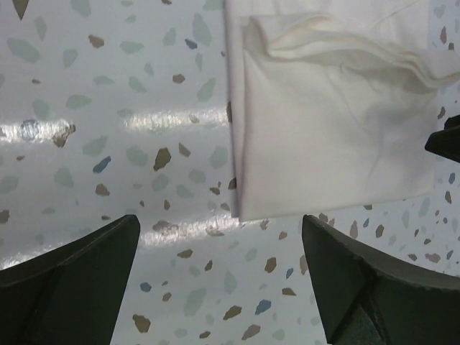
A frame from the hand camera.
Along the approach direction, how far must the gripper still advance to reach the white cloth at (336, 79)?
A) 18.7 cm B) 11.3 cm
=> A
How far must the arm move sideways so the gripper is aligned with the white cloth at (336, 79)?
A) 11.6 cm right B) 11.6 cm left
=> A
